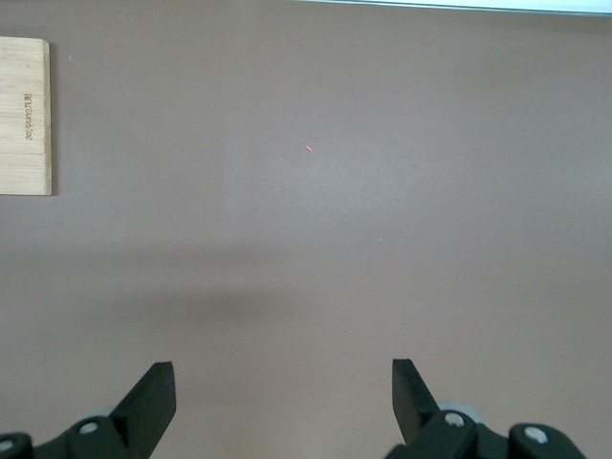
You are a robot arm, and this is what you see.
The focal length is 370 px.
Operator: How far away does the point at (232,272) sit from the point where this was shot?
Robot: Roughly 0.615 meters
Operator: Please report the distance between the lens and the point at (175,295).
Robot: Roughly 0.612 meters
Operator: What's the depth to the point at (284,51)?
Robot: Roughly 0.597 meters
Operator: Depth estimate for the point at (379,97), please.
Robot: Roughly 0.611 meters
